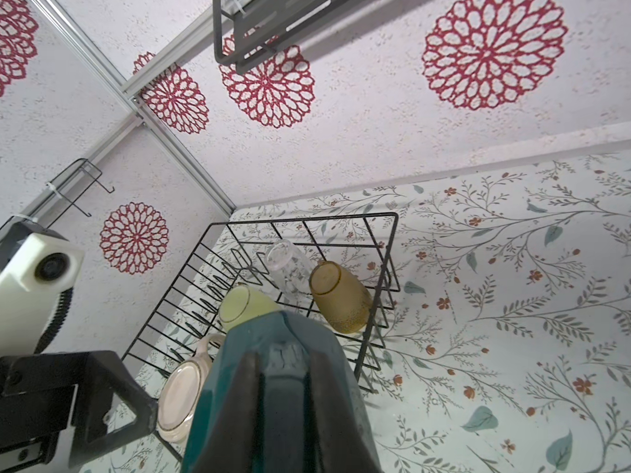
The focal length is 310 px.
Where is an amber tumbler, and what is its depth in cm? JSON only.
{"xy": [341, 296], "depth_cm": 39.6}
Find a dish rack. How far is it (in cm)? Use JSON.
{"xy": [183, 306], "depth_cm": 75.2}
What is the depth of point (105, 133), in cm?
75.2
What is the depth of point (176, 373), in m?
0.393
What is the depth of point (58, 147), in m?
0.677
